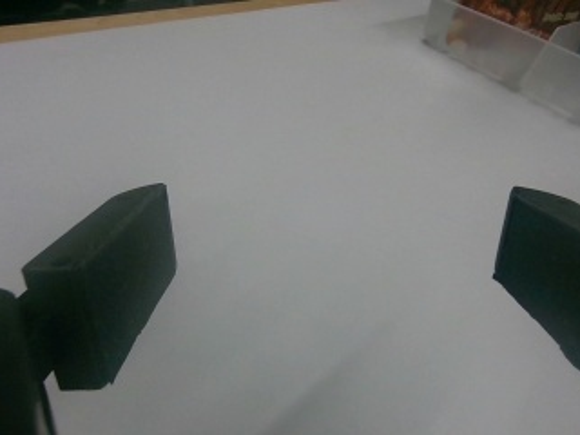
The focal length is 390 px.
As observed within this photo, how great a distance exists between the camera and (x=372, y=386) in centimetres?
16.0

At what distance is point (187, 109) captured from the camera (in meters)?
0.280

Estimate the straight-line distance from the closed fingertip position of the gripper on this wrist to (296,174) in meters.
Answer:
0.143

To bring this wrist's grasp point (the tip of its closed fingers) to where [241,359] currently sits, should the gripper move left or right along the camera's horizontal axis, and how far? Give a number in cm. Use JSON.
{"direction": "left", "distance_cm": 3.0}

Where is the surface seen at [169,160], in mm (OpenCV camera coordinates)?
(-72, -34, 240)

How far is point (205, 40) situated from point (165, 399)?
0.315 m

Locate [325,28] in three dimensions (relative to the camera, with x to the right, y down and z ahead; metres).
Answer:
(0.039, -0.210, 0.433)

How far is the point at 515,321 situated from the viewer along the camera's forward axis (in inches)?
7.62

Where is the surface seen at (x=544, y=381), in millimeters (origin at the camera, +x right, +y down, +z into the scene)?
(116, 75, 173)

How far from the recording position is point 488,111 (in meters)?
0.352

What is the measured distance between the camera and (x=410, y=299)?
194mm

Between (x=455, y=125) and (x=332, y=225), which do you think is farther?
(x=455, y=125)

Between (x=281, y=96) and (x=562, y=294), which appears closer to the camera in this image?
(x=562, y=294)

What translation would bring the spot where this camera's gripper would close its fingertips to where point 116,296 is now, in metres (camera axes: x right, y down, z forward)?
(-0.041, 0.019, -0.035)

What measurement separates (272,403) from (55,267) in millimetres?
112

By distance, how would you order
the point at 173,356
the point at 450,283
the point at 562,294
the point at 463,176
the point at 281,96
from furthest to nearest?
1. the point at 281,96
2. the point at 463,176
3. the point at 450,283
4. the point at 173,356
5. the point at 562,294

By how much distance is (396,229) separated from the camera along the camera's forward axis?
22.7 cm

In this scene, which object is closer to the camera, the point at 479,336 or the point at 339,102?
the point at 479,336

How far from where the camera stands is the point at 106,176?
0.731ft

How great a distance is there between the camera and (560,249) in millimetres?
75

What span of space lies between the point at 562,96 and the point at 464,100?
95 mm

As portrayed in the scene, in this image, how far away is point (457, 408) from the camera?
158 mm

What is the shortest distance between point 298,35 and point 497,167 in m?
0.240

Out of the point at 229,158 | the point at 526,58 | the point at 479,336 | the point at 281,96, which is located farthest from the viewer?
the point at 526,58

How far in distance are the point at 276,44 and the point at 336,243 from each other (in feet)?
0.822

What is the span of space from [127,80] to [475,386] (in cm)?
29.5

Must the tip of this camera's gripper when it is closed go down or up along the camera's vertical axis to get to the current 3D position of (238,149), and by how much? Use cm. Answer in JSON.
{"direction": "up", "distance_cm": 4.0}
